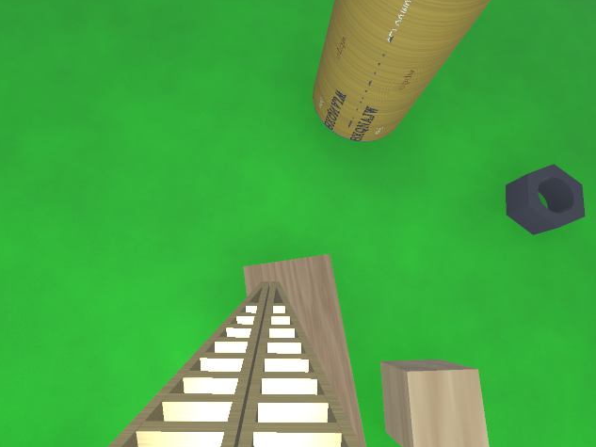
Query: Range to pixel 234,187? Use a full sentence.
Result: Pixel 234,187 has a depth from the camera of 213 millimetres.
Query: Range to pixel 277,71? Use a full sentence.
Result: Pixel 277,71 has a depth from the camera of 239 millimetres.
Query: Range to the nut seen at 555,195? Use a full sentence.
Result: The nut seen at 555,195 has a depth from the camera of 229 millimetres.
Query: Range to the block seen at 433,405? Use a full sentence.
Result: The block seen at 433,405 has a depth from the camera of 158 millimetres.
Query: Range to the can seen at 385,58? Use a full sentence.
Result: The can seen at 385,58 has a depth from the camera of 155 millimetres.
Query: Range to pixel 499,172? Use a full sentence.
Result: Pixel 499,172 has a depth from the camera of 238 millimetres.
